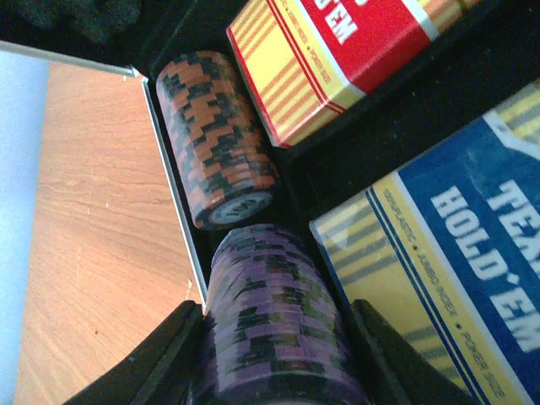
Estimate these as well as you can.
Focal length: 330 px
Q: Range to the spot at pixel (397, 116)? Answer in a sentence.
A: The depth is 4.5 in.
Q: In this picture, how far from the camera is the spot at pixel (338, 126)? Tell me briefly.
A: 4.7 in, roughly.
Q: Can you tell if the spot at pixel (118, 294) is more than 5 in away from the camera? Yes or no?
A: Yes.
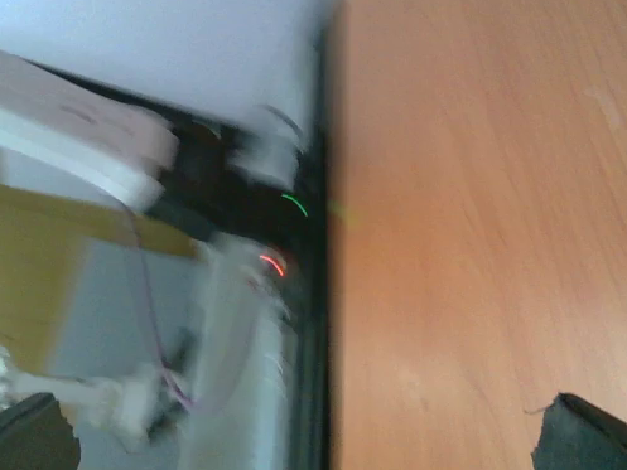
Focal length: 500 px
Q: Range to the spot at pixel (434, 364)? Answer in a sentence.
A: The depth is 9.7 in.
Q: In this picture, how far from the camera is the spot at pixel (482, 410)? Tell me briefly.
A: 8.2 in, roughly.
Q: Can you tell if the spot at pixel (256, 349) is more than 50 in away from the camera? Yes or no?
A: No.
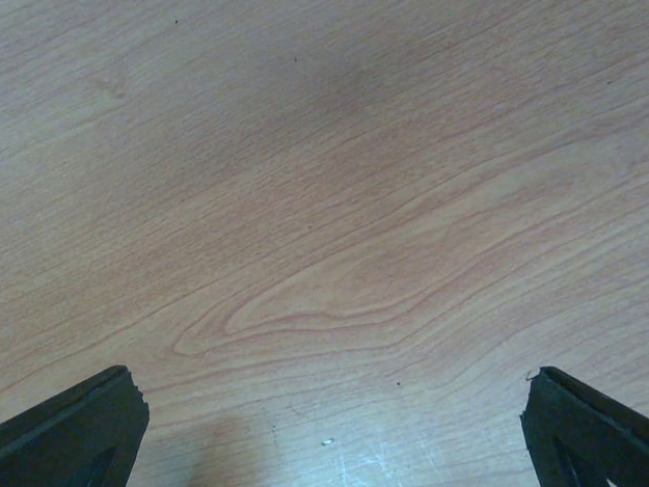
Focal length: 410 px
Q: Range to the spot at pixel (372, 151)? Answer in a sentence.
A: The depth is 6.8 in.
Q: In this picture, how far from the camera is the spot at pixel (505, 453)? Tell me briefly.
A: 6.8 in, roughly.
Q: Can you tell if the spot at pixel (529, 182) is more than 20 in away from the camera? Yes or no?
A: No.
